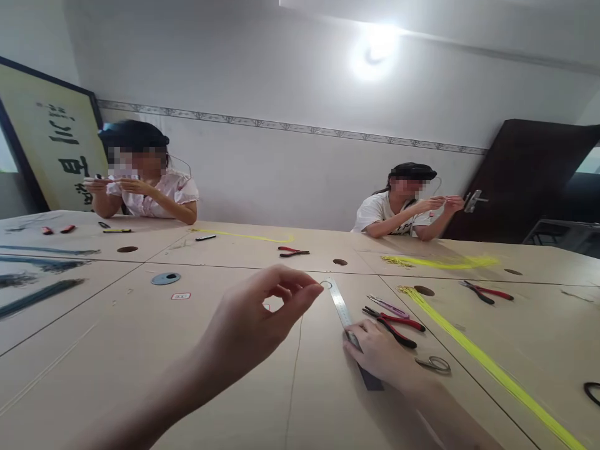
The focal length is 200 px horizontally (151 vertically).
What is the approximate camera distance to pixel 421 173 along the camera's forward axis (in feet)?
3.443

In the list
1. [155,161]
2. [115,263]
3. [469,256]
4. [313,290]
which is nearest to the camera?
[313,290]

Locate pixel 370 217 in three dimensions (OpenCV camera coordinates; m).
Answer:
(0.401, -0.057, 1.135)

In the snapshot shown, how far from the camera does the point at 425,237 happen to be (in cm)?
105.6

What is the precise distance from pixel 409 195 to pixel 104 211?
59.91 inches

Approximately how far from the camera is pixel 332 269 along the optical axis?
645 millimetres

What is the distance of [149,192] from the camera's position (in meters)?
0.759

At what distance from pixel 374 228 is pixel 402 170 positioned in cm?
43.3

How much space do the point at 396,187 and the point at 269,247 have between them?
2.644ft

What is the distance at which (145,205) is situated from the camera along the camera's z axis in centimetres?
97.8

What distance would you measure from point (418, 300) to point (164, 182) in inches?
46.72

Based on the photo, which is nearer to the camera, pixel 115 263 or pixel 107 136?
pixel 115 263

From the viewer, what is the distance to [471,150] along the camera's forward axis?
197.4 centimetres

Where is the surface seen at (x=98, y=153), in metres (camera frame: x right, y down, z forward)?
(-1.725, -0.805, 1.662)

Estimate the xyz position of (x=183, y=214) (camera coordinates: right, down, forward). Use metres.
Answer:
(-0.544, -0.065, 0.918)

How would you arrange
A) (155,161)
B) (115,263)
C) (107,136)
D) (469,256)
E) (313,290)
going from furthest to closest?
1. (469,256)
2. (155,161)
3. (107,136)
4. (115,263)
5. (313,290)

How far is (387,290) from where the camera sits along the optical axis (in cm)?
55.7

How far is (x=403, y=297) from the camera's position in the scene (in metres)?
0.530

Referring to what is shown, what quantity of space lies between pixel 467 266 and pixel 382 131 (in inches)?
68.88

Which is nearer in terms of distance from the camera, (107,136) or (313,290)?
(313,290)

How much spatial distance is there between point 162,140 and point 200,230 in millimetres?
538

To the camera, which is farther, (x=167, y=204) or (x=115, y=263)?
(x=167, y=204)

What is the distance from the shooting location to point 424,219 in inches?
47.48
